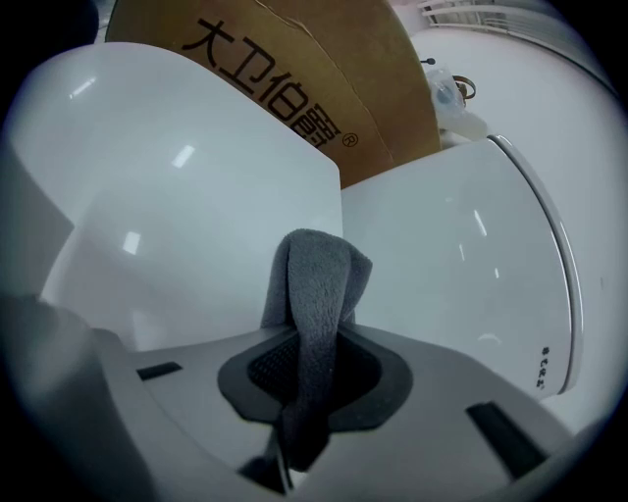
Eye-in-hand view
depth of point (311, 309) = 9 cm
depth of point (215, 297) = 8 cm
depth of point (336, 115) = 22 cm
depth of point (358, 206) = 24 cm
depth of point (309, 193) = 17 cm
